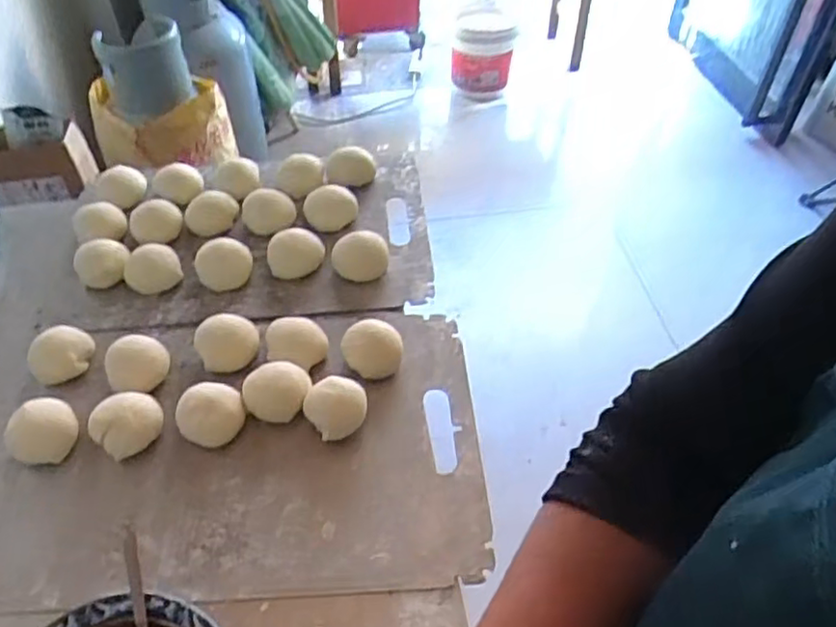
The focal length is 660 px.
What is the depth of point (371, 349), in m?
0.64
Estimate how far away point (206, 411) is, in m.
0.60
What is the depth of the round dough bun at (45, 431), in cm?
60.9
